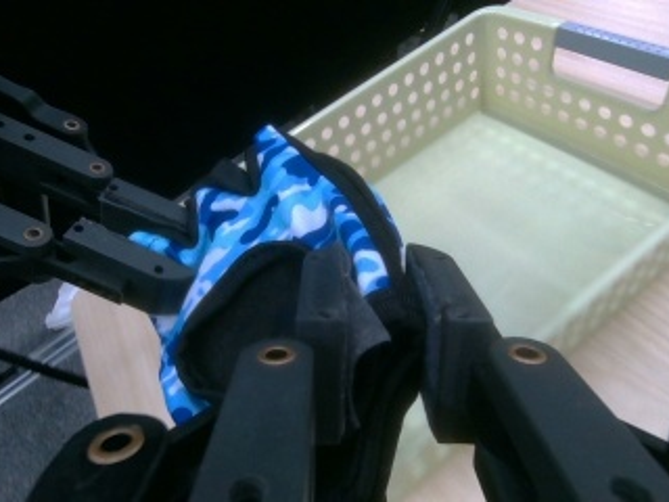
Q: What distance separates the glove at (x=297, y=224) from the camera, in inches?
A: It's roughly 4.4 in from the lens.
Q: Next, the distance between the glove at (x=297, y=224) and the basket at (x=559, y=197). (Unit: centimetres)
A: Roughly 25.8 cm in a straight line.
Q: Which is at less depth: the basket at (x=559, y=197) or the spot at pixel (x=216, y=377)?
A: It's the spot at pixel (x=216, y=377).
